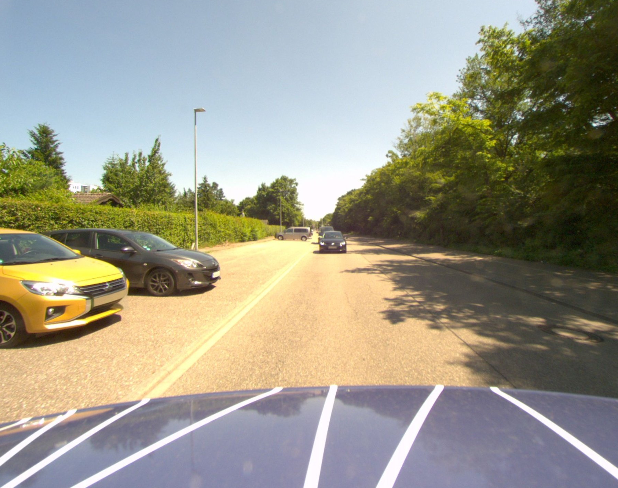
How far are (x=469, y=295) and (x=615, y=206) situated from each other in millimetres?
6457

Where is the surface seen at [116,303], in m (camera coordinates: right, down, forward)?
(-2.92, 0.91, 5.13)

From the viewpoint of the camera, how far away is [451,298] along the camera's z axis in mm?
7966

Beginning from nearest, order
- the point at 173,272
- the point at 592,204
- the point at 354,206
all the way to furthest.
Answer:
the point at 173,272
the point at 592,204
the point at 354,206

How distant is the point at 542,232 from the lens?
49.2 ft

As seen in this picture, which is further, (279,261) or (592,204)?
(279,261)

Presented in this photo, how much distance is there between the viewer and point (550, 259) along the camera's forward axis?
43.0 ft

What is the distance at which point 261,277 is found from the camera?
35.9 ft

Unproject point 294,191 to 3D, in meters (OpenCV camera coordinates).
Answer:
(-3.30, -13.39, 79.50)

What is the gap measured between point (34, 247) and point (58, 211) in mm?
6386

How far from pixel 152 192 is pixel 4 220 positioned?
10706mm

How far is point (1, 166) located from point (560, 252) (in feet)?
70.5

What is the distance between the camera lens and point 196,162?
61.6ft

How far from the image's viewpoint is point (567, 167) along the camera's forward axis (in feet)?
36.1

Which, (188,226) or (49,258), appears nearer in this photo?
(49,258)

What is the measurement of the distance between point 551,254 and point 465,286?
8.73 meters

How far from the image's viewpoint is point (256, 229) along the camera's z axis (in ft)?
115

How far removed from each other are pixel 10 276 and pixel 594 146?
1557 centimetres

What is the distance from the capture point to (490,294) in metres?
8.83

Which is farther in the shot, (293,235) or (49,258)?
(293,235)

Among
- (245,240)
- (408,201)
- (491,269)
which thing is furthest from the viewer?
(408,201)

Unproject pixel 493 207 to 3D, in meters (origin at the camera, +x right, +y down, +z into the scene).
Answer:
(11.87, -2.33, 19.01)

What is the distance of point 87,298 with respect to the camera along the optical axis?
4.76 meters
